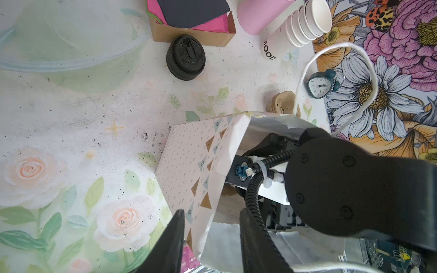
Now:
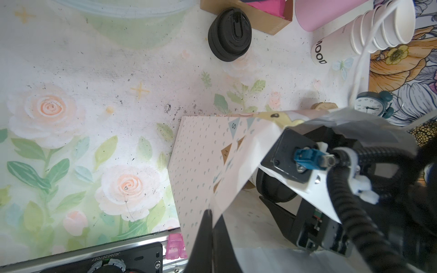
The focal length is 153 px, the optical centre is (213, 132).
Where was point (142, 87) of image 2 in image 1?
[116, 125]
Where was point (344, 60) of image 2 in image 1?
[291, 51]
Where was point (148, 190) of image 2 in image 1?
[144, 217]
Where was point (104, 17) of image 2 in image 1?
[64, 72]
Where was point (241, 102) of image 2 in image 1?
[211, 112]
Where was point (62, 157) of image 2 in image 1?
[52, 212]
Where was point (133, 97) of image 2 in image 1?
[109, 136]
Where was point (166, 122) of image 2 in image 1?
[146, 150]
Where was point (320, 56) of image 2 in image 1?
[269, 54]
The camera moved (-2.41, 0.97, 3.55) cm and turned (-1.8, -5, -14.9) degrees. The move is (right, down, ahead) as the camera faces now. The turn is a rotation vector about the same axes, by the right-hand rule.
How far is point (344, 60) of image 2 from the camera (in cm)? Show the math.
In image 1: (291, 51)
Lens distortion: small, but non-square pixels can throw off triangulation
Depth ≈ 52.4 cm
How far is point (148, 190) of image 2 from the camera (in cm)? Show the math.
In image 1: (144, 217)
Lens distortion: small, but non-square pixels can throw off triangulation
Depth ≈ 30.6 cm
